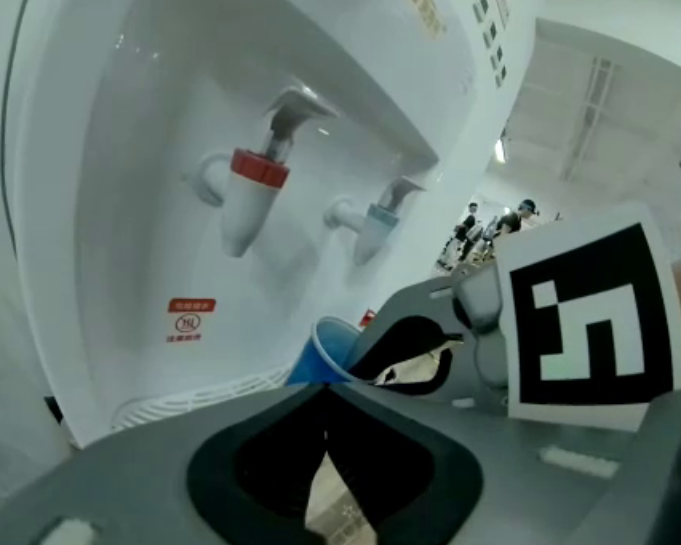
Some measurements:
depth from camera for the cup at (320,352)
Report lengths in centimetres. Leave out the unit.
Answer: 17.2
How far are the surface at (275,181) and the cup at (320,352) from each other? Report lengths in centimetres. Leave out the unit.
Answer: 12.6
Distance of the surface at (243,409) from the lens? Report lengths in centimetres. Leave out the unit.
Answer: 7.1
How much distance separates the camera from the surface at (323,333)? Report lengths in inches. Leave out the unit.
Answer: 7.9
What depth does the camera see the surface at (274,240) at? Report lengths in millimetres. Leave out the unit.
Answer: 175
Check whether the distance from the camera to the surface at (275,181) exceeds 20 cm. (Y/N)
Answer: N.
